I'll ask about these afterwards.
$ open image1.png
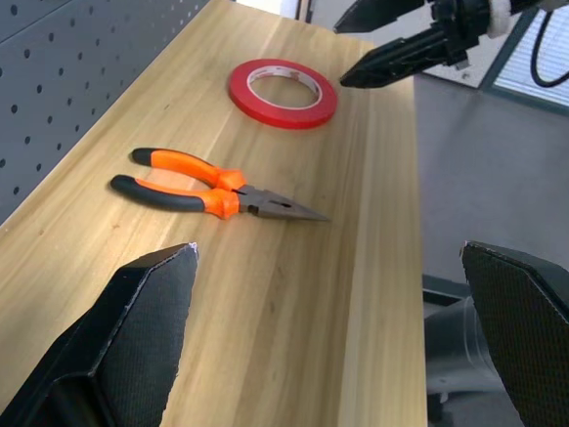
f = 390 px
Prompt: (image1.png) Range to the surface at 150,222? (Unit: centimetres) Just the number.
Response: 28.6

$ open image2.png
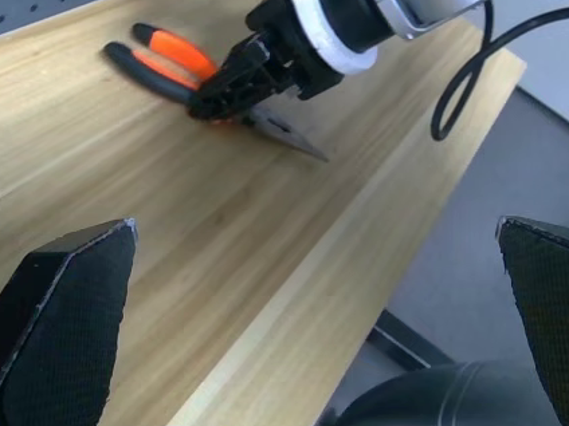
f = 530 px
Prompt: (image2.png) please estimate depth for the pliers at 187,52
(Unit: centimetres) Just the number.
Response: 36.6

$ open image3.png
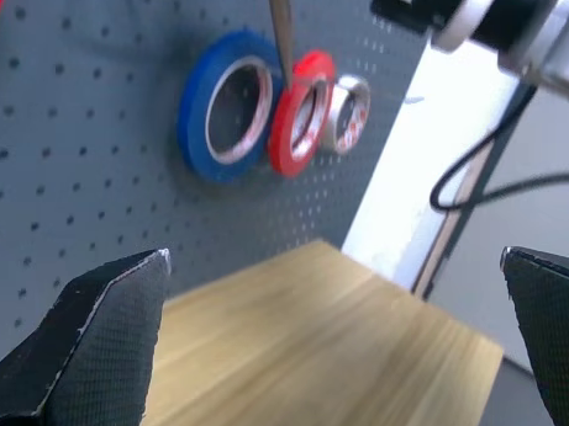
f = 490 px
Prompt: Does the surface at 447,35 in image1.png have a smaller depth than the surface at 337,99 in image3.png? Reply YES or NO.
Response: YES

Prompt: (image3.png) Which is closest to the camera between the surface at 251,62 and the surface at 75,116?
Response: surface at 75,116

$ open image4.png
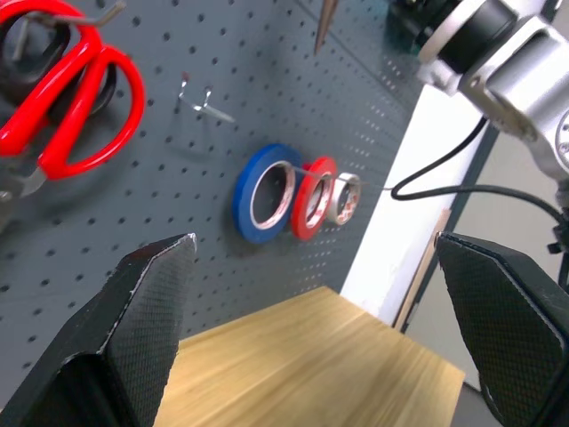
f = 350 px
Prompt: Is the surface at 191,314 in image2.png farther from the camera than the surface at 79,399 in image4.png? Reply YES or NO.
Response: YES

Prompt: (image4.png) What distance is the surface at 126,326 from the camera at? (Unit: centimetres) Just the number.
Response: 6.4

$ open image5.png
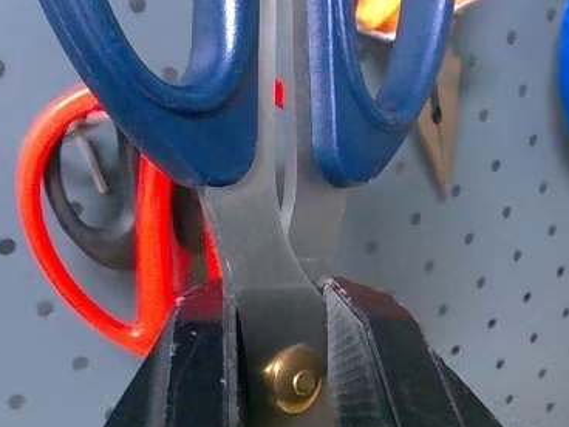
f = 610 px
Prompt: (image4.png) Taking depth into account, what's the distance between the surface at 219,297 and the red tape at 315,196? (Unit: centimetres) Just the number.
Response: 17.9

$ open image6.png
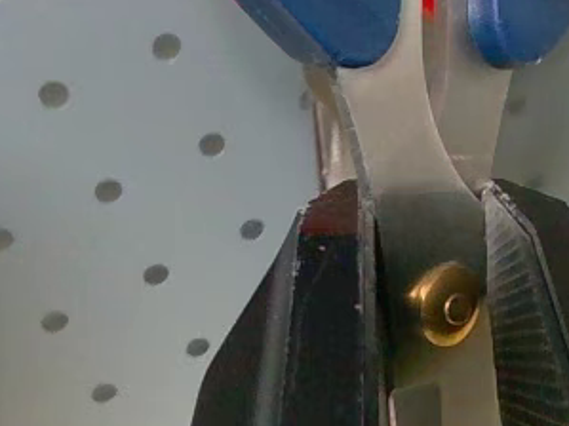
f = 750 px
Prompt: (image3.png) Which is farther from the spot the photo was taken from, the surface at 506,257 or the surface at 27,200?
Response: surface at 27,200

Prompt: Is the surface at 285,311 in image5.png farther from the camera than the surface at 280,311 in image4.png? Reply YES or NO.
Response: NO

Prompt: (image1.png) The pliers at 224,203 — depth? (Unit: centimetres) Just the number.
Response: 28.7

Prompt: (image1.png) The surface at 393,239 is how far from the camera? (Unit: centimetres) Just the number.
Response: 31.8

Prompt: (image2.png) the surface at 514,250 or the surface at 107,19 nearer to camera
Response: surface at 514,250

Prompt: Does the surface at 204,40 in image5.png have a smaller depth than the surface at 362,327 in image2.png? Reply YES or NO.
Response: YES

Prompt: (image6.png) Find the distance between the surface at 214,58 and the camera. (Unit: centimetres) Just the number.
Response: 15.7

